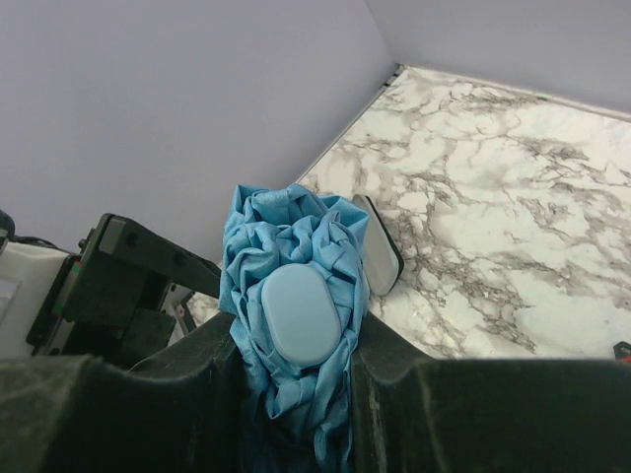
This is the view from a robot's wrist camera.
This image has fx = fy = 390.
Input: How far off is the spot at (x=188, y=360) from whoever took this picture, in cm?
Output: Its depth is about 7.6cm.
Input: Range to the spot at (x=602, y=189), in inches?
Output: 19.4in, roughly.
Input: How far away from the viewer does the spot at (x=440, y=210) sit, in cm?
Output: About 60.9cm from the camera.
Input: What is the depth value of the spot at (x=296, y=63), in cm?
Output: 76.6cm or so.
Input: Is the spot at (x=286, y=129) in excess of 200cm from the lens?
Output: Nope
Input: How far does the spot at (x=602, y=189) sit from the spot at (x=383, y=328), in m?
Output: 0.537m or so.
